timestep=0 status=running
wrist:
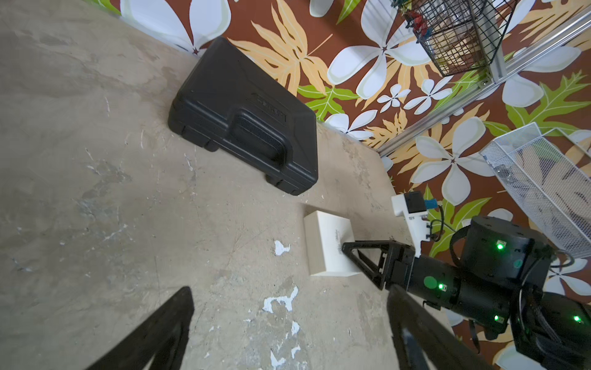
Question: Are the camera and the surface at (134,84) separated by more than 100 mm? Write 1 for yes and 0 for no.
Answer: 1

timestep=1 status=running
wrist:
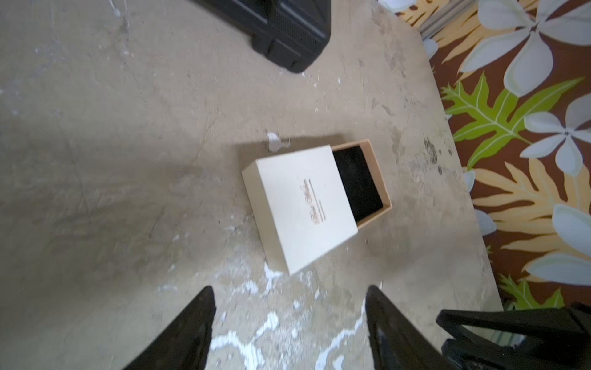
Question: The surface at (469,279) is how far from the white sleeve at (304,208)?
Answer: 445 mm

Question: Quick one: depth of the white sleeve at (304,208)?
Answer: 185 mm

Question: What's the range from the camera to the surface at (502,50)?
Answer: 512 mm

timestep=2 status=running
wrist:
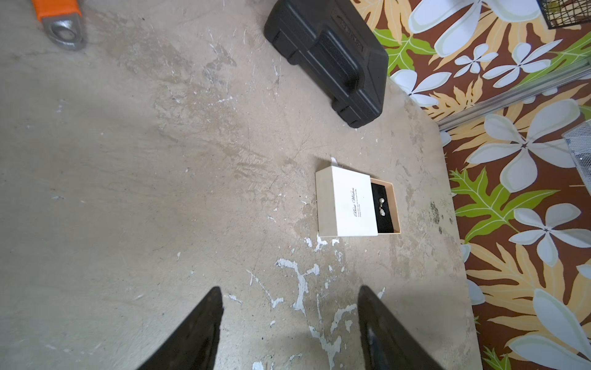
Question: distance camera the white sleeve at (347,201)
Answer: 295 mm

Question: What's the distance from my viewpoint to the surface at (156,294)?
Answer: 175 mm

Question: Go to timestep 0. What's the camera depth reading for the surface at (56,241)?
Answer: 173 mm

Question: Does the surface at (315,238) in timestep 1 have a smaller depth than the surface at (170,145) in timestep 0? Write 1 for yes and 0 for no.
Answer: 1

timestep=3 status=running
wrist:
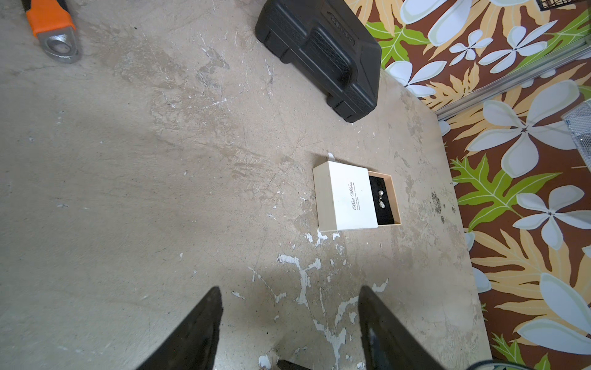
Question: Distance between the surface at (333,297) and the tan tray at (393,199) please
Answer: 203 mm

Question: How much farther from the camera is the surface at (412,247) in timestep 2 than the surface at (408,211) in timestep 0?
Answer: 132 mm

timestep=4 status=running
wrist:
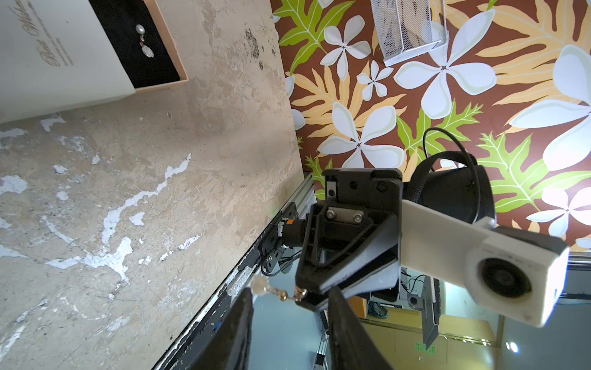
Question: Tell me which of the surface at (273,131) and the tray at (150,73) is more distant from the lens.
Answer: the surface at (273,131)

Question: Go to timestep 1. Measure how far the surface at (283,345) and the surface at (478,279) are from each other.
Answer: 478 mm

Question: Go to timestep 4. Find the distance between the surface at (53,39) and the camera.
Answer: 155 mm

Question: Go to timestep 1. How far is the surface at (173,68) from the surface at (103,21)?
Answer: 54 mm

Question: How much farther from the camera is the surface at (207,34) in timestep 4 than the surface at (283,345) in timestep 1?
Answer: 163 mm

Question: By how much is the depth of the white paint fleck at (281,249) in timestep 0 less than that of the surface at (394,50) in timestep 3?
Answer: 263 mm

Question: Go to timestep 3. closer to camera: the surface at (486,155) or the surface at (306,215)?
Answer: the surface at (306,215)

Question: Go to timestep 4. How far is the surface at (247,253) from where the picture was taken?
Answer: 408 mm

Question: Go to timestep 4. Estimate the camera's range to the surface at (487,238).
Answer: 116 mm

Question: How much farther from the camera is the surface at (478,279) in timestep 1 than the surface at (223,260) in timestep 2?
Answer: 224 mm

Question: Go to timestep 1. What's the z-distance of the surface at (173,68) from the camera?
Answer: 184 mm

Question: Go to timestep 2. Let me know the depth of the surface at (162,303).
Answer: 176 mm

